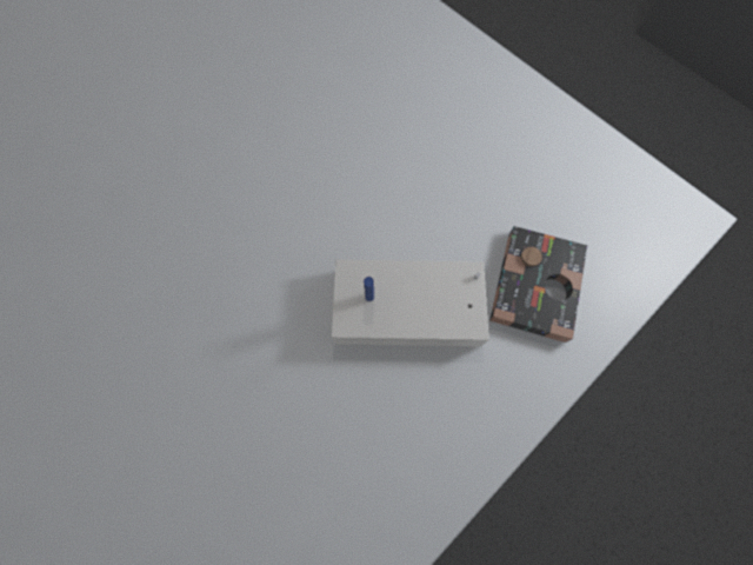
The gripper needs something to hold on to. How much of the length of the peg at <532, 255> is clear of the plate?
0.7 cm
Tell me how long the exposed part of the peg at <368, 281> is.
5.5 cm
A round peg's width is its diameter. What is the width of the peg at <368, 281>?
1.1 cm
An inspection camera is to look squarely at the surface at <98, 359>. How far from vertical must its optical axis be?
0 deg
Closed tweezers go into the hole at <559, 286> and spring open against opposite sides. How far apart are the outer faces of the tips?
3.4 cm
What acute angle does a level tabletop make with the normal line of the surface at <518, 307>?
90 deg
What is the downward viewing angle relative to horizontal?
71 deg
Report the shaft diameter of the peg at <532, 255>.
2.3 cm
